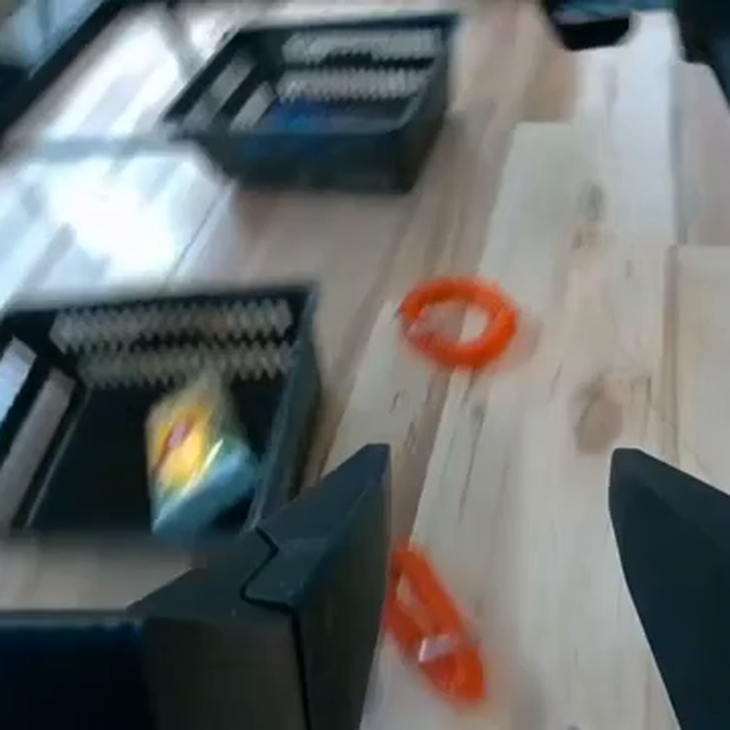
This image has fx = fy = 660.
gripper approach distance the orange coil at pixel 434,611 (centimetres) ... 8.4
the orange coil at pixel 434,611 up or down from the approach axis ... down
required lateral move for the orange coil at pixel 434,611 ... left
